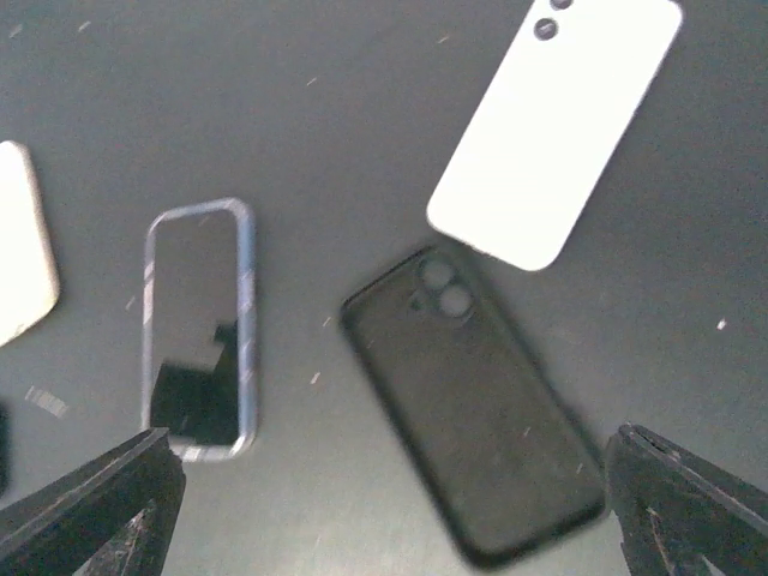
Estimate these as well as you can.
Query: Does a leftward nudge carry the phone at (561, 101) toward the centre or away from the centre of the image?
Result: toward the centre
Query: Would a sideways shift to the camera's left take the gripper away from or toward the phone?
Result: away from
